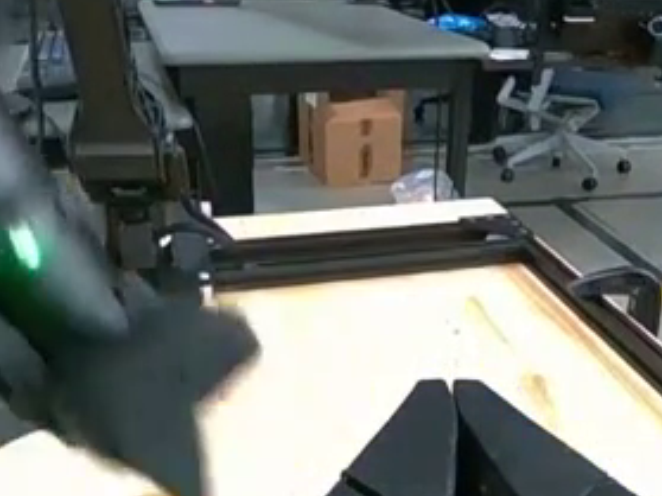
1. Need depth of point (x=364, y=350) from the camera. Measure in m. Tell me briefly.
Point (x=364, y=350) sits 0.591 m from the camera.
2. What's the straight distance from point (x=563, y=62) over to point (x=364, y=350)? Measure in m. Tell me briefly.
Measured in 3D, the distance from point (x=563, y=62) to point (x=364, y=350) is 1.824 m.
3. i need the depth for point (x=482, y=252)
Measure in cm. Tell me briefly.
From the viewpoint of this photo, point (x=482, y=252) is 72.9 cm away.
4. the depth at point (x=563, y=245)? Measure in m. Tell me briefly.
Relative to the camera, point (x=563, y=245) sits at a depth of 2.675 m.
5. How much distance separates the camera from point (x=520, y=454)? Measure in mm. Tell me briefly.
The distance from the camera to point (x=520, y=454) is 77 mm.
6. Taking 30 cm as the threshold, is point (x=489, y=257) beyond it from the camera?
Yes
